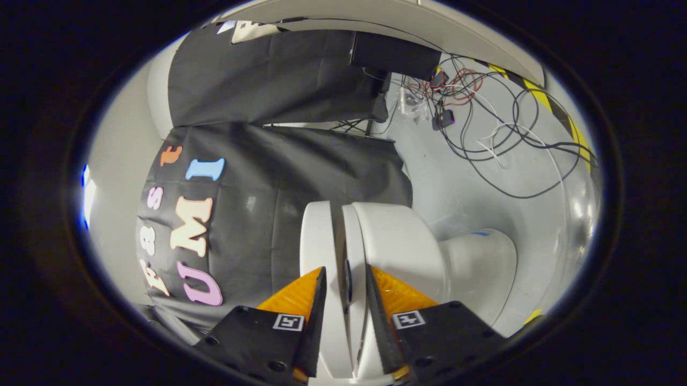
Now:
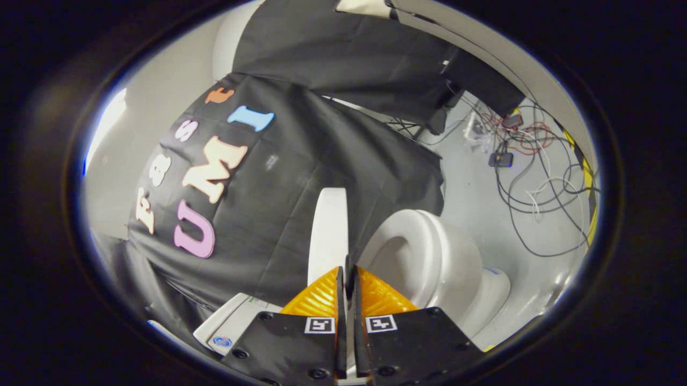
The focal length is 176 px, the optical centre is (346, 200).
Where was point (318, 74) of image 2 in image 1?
[247, 108]
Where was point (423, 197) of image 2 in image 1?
[387, 185]
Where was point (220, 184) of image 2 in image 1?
[201, 239]
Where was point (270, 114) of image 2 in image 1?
[221, 160]
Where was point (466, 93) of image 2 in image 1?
[393, 74]
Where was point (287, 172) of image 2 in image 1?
[254, 208]
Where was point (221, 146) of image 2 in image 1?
[189, 204]
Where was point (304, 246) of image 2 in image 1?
[298, 271]
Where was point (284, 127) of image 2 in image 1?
[237, 168]
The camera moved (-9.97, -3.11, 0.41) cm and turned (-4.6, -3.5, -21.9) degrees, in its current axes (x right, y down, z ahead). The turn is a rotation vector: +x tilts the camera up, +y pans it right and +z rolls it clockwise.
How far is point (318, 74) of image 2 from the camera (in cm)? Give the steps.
Match in image 1: (247, 108)
Lens distortion: too large to triangulate
Estimated depth: about 81.2 cm
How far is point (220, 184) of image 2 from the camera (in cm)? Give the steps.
Match in image 1: (201, 239)
Lens distortion: too large to triangulate
Estimated depth: about 72.4 cm
